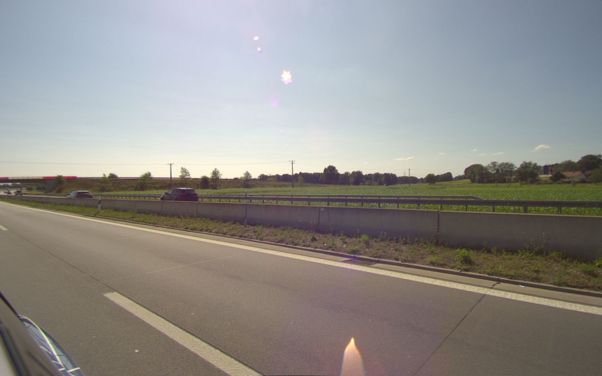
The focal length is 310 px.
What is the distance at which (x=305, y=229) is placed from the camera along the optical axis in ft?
31.8

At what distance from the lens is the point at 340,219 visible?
900 cm

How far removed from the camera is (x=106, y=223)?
15408 millimetres

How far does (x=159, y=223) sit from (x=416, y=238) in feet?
36.9

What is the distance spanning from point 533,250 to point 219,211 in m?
10.5

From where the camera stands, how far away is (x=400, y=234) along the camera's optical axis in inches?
304

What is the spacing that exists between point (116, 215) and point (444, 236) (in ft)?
60.3

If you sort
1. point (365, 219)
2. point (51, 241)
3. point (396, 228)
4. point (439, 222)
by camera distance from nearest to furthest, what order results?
point (439, 222) → point (396, 228) → point (365, 219) → point (51, 241)

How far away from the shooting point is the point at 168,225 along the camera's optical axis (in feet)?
43.9

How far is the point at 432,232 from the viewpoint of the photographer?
7.32m

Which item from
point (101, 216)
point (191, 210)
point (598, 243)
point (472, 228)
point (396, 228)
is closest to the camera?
point (598, 243)

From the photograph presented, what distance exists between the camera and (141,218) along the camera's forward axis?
16590mm

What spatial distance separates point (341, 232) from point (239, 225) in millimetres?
4341

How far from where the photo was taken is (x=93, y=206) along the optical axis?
24.3 metres

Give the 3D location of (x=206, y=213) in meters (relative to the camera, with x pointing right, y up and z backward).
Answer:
(-3.94, -1.11, -13.69)

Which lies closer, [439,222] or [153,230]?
[439,222]

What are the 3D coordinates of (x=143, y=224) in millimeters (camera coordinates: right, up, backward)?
(-7157, -1697, -14678)

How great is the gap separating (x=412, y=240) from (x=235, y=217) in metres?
7.02

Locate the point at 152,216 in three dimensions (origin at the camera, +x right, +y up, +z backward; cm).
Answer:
(-759, -153, -1650)

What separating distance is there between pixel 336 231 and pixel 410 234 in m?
2.08

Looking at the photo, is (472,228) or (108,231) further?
(108,231)

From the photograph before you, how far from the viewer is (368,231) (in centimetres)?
829

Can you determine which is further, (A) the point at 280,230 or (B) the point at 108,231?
(B) the point at 108,231
